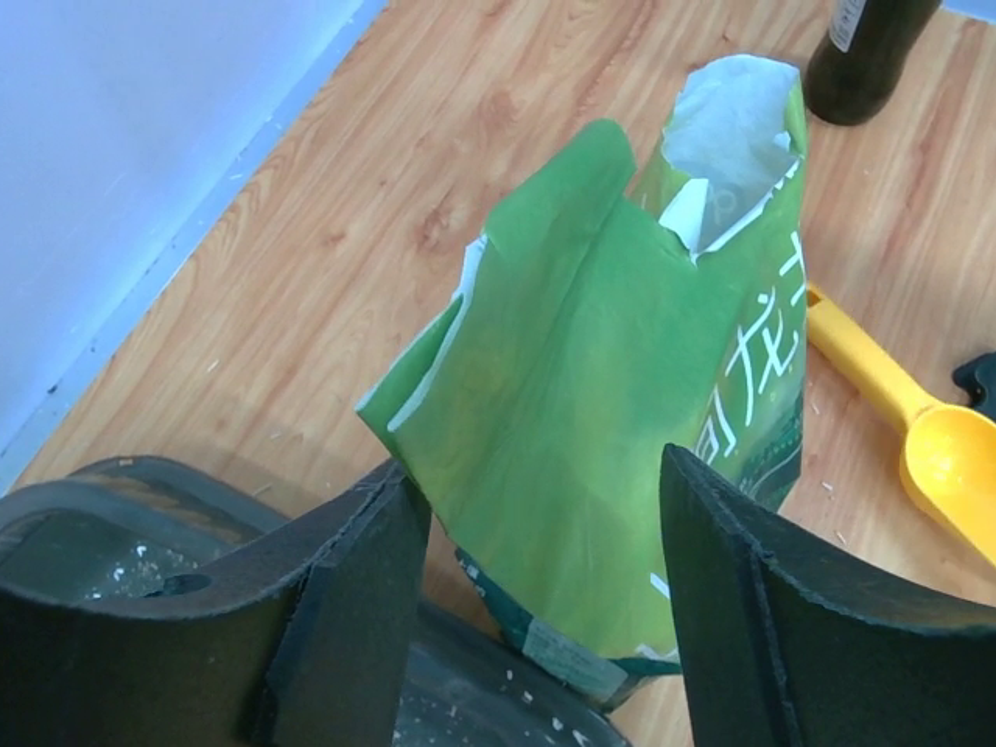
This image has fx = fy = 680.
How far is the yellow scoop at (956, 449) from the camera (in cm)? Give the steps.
Physical size ~ 6.1 cm
Endpoints: (915, 501), (984, 415)
Size in pixels = sqrt((984 - 915)**2 + (501 - 415)**2) = 110 px
Distance from the camera = focal length * physical size / size in pixels = 680 * 6.1 / 110 = 37.7 cm
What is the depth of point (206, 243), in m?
0.482
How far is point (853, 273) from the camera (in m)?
0.456
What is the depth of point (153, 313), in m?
0.463
